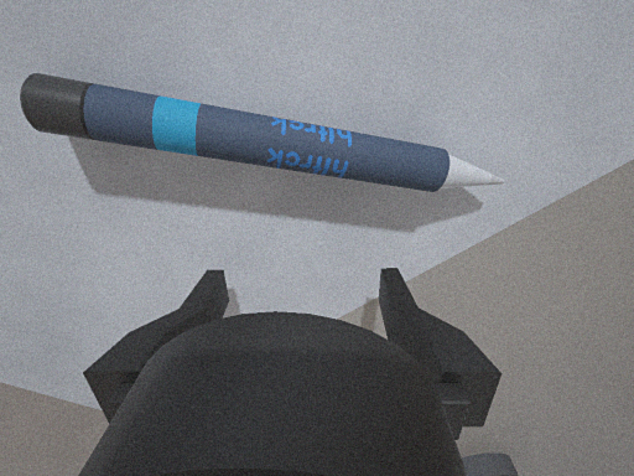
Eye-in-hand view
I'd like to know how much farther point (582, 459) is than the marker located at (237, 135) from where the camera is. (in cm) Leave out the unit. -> 33.1
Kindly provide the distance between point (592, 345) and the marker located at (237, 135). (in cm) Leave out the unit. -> 27.2
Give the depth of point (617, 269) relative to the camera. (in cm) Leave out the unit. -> 17.2
